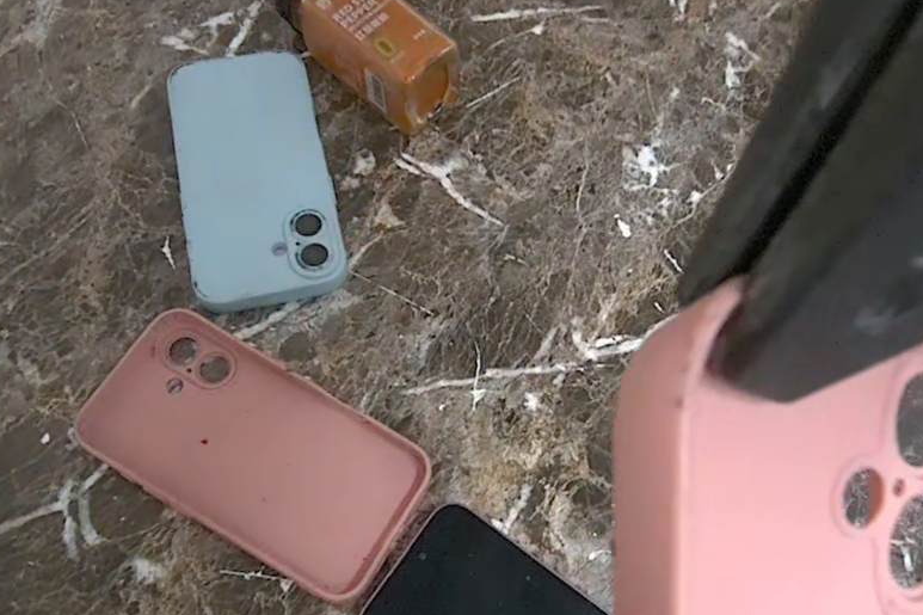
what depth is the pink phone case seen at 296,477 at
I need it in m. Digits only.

0.363

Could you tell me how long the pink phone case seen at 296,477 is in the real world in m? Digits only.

0.149

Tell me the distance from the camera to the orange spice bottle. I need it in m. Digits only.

0.424

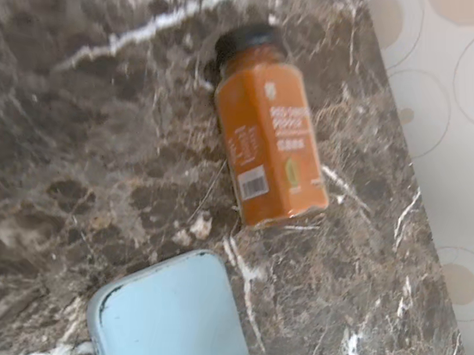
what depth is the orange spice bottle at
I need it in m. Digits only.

0.213

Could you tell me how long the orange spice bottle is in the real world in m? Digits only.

0.104

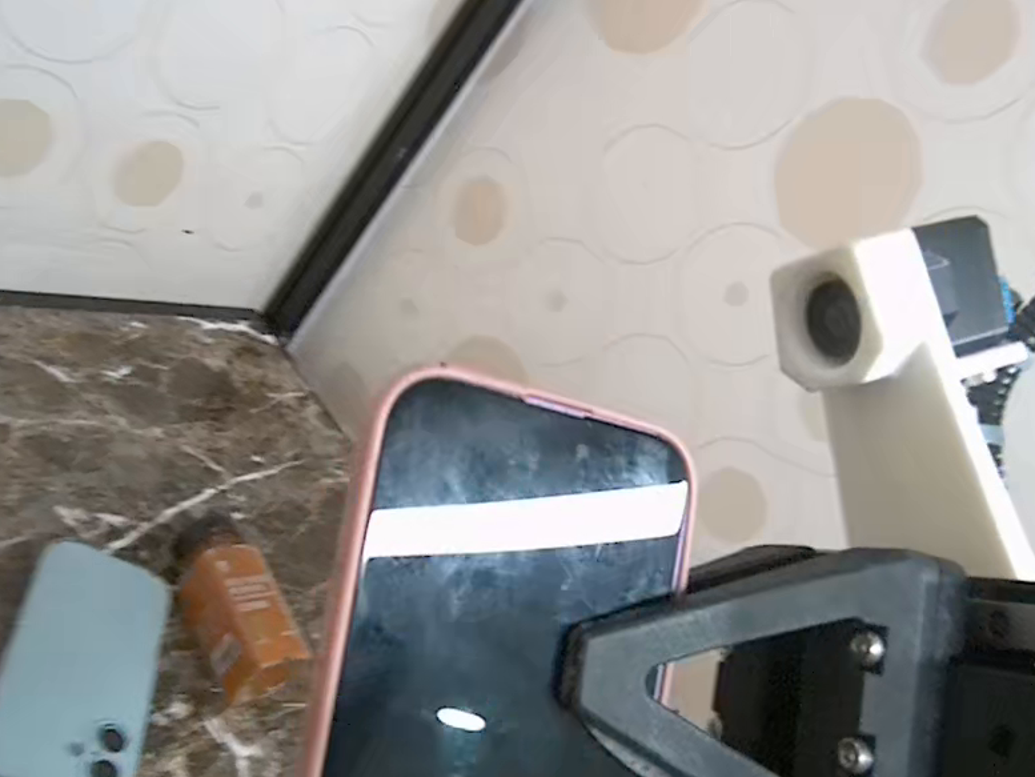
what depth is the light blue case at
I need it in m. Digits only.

0.440

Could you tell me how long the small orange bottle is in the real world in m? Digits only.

0.108

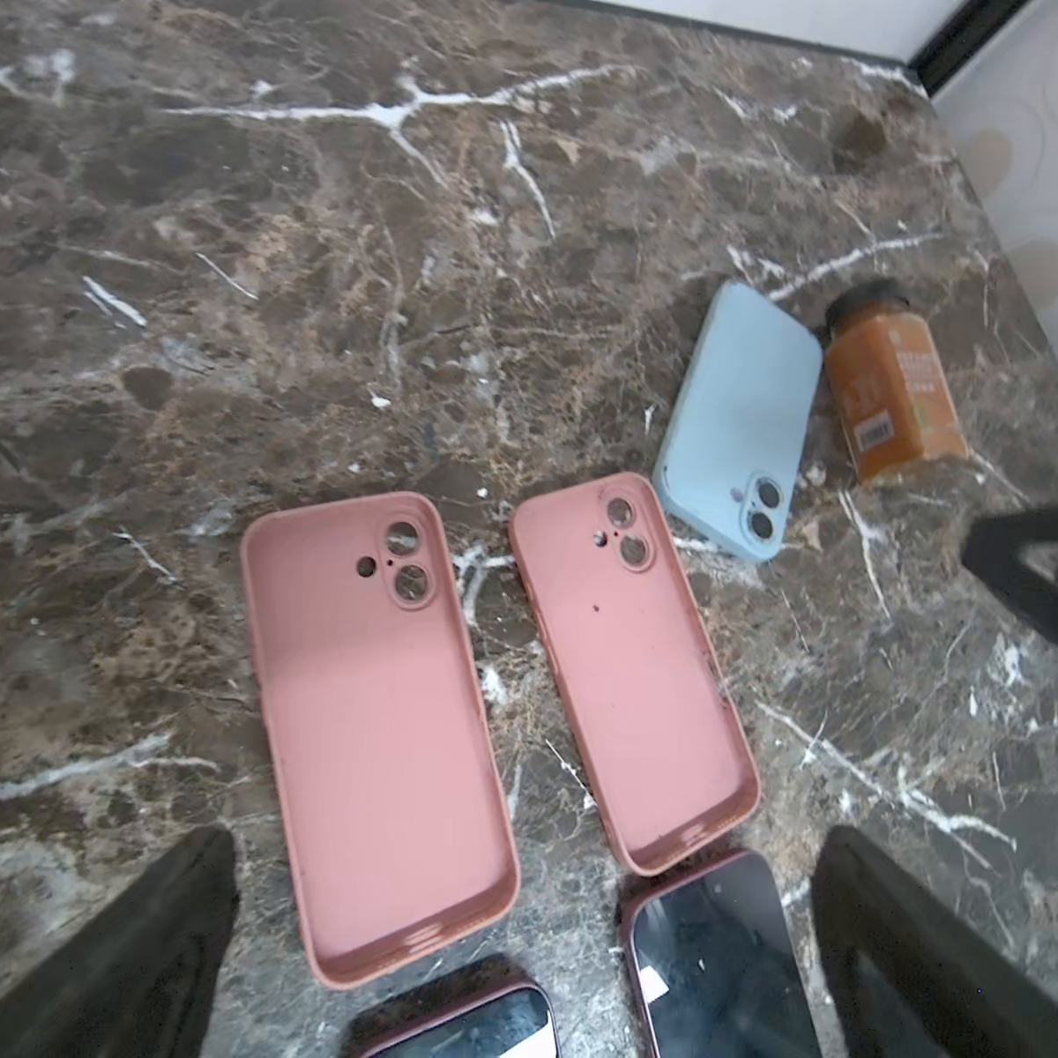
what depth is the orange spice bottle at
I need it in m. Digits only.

0.328

